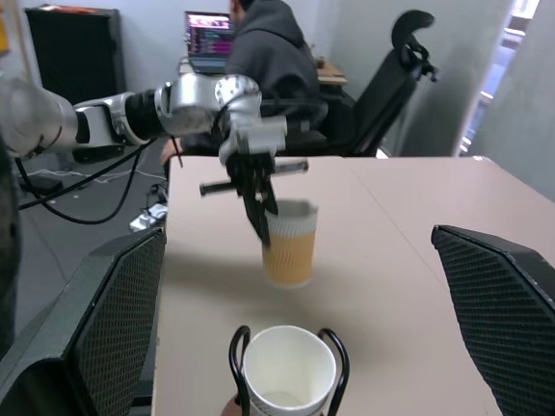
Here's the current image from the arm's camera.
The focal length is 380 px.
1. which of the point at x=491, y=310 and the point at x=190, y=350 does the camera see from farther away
the point at x=190, y=350
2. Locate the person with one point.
x=266, y=51
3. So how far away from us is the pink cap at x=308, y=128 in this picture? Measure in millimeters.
not in view
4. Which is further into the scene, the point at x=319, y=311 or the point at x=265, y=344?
the point at x=319, y=311
